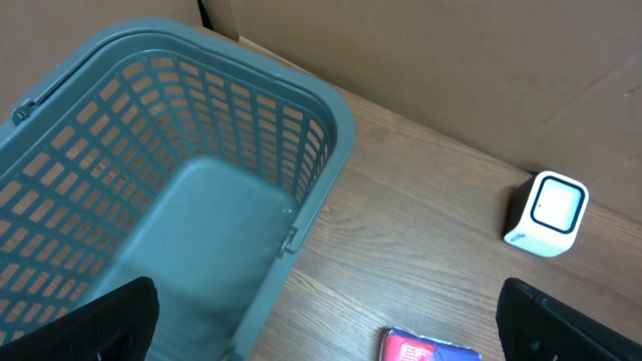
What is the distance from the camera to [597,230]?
60.6cm

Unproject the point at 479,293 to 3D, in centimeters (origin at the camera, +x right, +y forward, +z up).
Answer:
(26.4, 54.1, -18.8)

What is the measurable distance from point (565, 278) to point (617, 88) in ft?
1.05

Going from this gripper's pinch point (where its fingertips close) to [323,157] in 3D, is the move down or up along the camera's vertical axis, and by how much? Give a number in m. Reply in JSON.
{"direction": "up", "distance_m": 0.059}

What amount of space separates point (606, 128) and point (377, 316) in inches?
18.17

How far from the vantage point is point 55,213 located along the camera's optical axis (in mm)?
382

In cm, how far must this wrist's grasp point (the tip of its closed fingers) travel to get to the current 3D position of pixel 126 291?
5.1

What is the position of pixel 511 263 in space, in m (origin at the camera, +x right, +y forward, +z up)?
(0.331, 0.567, -0.144)

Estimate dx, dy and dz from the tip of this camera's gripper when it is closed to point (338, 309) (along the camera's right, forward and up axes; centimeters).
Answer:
(2.7, 41.9, -16.9)

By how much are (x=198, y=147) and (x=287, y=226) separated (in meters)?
0.20

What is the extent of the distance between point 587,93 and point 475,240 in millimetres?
281

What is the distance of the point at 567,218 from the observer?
532mm

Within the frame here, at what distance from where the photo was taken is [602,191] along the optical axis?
60.0 centimetres

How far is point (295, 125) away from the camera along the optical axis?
1.315ft

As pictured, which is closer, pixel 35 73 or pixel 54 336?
pixel 54 336

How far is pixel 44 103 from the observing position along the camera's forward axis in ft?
1.07

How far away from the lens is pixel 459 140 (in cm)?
67.0

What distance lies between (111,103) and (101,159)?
76mm

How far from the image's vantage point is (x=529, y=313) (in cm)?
7.6

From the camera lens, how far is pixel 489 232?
0.59 meters

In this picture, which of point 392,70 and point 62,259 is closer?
point 62,259

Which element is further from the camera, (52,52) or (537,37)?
(52,52)

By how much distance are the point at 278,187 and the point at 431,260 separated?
29.2 cm

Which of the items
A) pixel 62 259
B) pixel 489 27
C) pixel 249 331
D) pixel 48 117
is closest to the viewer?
pixel 249 331

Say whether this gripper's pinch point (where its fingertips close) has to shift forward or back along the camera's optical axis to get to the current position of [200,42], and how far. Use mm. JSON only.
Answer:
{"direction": "forward", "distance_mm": 258}

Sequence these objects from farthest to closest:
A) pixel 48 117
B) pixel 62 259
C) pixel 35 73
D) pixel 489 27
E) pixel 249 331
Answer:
pixel 35 73
pixel 489 27
pixel 62 259
pixel 48 117
pixel 249 331

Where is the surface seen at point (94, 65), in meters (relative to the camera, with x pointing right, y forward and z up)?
(-0.247, 0.350, 0.125)
